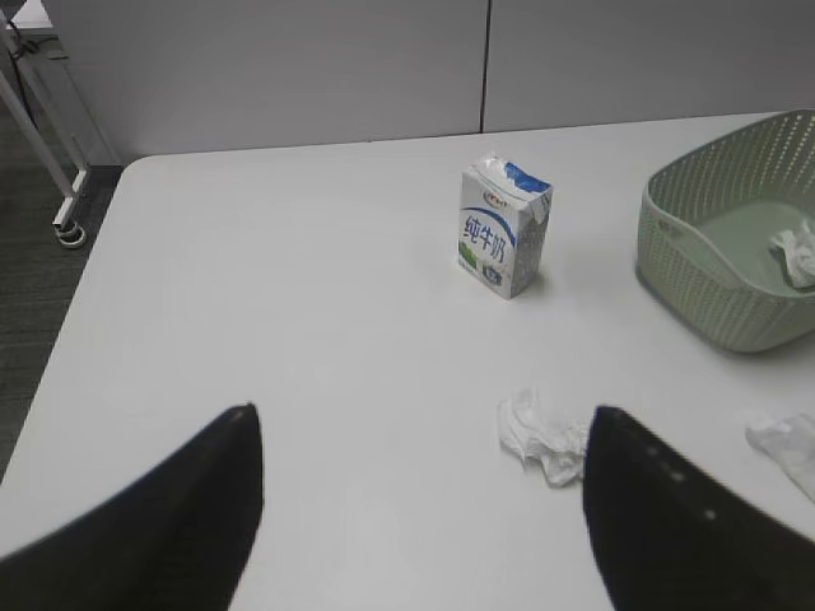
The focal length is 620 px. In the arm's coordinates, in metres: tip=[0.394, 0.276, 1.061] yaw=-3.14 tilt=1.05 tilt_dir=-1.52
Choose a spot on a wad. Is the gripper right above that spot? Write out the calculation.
Wad: at (540, 438)
Going straight down, the gripper lands: below the picture
Offset right in the picture: about 0.061 m
Offset up in the picture: about 0.124 m
Picture right, in the arm's axes = (cos(yaw), sin(yaw)) = (cos(-3.14), sin(-3.14)) = (-1.000, -0.002)
Picture up, in the arm's axes = (-sin(yaw), cos(yaw)) = (0.002, -1.000)
Move = offset right * picture right + offset up * picture up = 0.061 * (-1.000, -0.002) + 0.124 * (0.002, -1.000) = (-0.061, -0.124) m
New position = tip + move = (0.394, 0.276) + (-0.061, -0.124) = (0.333, 0.152) m
Length of the move = sqrt((-0.061)^2 + (-0.124)^2) = 0.138 m
Lined up (within 0.02 m)? 0.138 >= 0.02, so no
